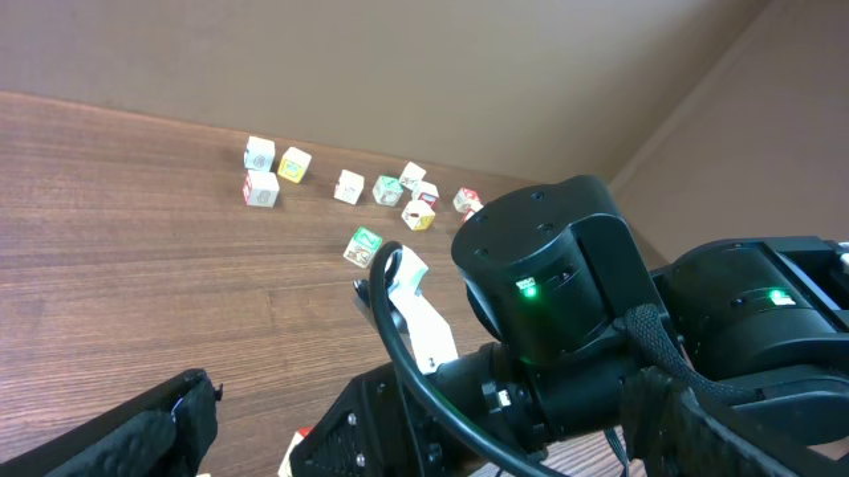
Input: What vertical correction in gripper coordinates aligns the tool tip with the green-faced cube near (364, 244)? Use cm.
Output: 14.5 down
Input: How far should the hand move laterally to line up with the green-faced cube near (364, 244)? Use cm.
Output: 6.9 left
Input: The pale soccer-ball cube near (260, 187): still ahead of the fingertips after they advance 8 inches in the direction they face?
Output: yep
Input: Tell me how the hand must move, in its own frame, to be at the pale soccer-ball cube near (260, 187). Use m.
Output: 0.182 left, then 0.084 down, then 0.380 forward
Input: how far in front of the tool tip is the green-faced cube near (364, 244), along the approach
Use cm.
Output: 36.1
